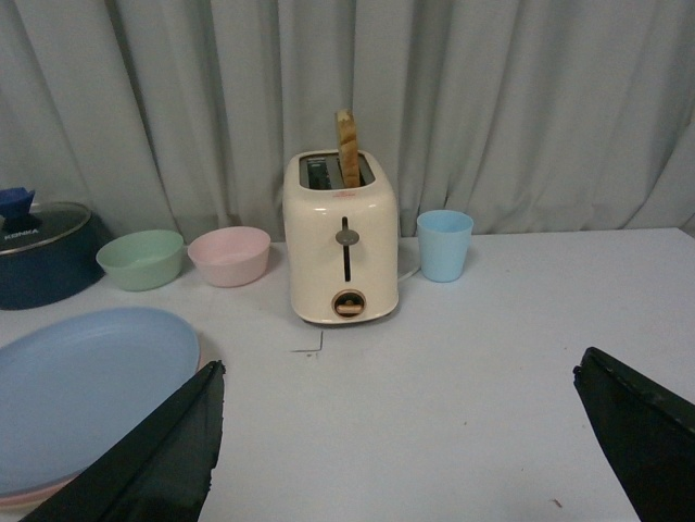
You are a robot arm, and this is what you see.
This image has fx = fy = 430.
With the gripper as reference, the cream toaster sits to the left.
